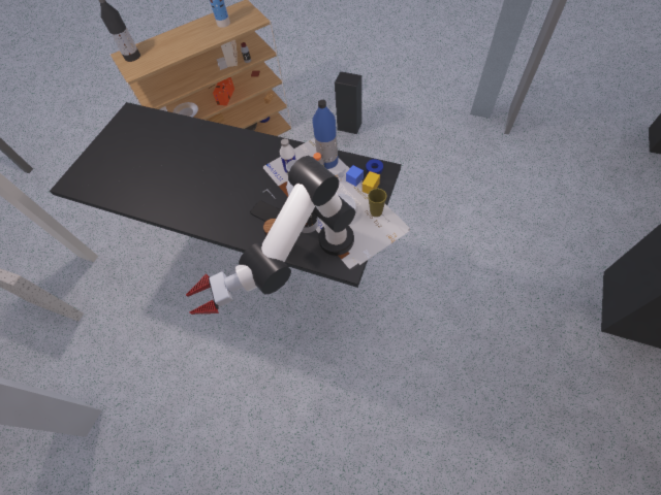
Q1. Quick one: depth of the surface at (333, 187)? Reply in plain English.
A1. The depth is 3.7 feet.

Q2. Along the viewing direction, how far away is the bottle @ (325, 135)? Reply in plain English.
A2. About 5.0 feet.

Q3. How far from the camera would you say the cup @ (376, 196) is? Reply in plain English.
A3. Looks like 5.0 feet.

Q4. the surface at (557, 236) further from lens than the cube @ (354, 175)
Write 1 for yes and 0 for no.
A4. 1

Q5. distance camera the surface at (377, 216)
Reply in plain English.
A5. The surface at (377, 216) sits about 5.1 feet away.

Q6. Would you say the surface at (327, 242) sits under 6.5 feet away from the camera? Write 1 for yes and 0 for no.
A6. 1

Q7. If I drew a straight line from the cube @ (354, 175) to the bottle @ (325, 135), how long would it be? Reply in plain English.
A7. The distance is about 0.6 feet.

